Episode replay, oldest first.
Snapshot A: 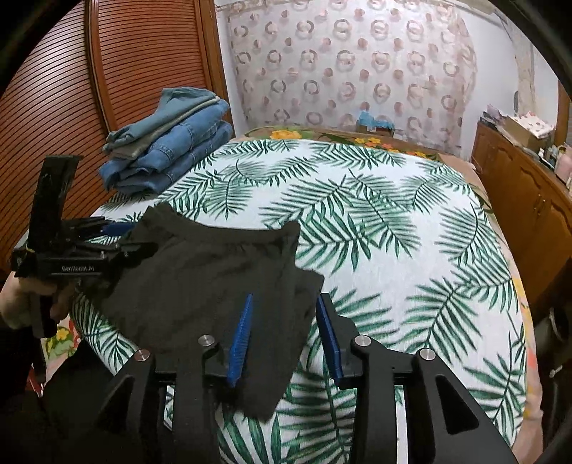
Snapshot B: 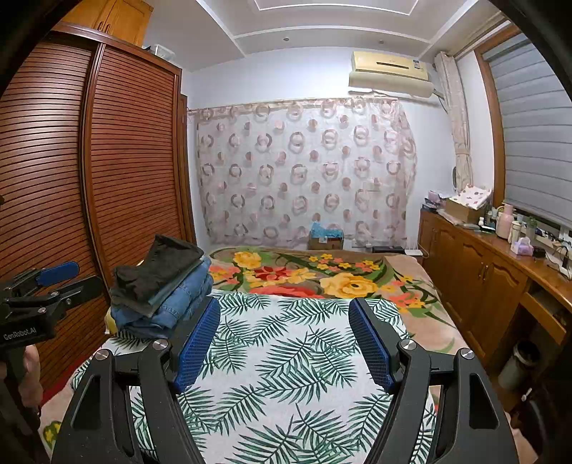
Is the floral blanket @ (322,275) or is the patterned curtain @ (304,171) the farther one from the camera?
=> The patterned curtain is more distant.
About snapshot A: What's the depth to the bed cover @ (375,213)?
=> Roughly 238 millimeters from the viewpoint.
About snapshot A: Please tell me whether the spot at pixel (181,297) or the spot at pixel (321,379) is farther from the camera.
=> The more distant is the spot at pixel (181,297).
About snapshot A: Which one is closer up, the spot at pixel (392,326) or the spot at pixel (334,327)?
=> It's the spot at pixel (334,327).
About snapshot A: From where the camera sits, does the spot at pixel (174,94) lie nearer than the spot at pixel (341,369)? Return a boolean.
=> false
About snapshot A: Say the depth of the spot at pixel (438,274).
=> 167 millimeters from the camera.
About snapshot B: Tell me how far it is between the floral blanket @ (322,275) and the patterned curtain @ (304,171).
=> approx 1295 millimeters
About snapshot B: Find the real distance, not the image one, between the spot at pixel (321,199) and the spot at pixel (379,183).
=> Estimated: 594 millimeters.
